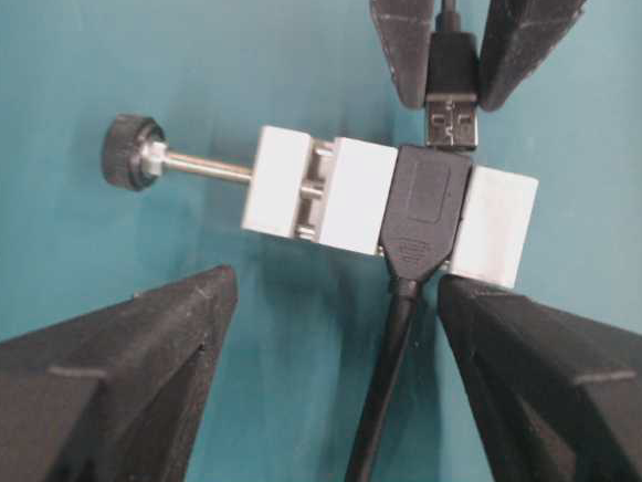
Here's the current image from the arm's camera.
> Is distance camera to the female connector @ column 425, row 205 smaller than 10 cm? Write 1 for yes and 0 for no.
0
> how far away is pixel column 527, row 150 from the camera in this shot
~19.0 cm
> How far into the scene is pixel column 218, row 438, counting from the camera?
~17.1 cm
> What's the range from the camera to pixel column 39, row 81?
~20.4 cm
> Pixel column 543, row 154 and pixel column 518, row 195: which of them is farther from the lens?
pixel column 543, row 154
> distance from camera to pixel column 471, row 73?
~17.0 cm
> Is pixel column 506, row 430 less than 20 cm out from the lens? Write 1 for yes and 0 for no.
1
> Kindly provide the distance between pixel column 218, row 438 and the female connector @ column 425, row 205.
~7.5 cm
